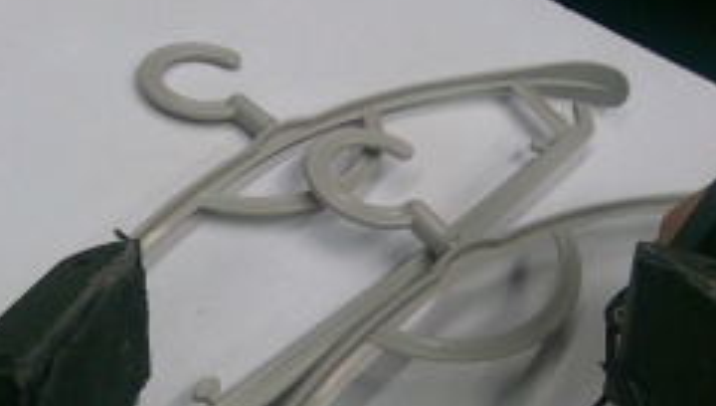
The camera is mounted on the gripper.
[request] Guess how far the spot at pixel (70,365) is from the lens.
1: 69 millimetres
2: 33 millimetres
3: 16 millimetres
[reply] 1: 69 millimetres
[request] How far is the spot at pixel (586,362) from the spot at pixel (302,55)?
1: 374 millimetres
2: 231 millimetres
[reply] 2: 231 millimetres
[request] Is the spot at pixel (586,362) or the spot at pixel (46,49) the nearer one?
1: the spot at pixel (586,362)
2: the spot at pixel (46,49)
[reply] 1: the spot at pixel (586,362)
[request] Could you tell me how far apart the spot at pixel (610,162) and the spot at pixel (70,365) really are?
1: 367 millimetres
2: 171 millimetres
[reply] 1: 367 millimetres
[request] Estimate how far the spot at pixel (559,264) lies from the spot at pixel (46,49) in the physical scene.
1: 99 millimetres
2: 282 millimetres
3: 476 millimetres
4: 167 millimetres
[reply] 2: 282 millimetres
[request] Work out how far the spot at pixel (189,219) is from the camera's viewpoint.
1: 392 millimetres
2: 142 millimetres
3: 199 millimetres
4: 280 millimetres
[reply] 4: 280 millimetres
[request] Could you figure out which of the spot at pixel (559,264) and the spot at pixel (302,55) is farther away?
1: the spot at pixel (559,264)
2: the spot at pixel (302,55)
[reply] 2: the spot at pixel (302,55)
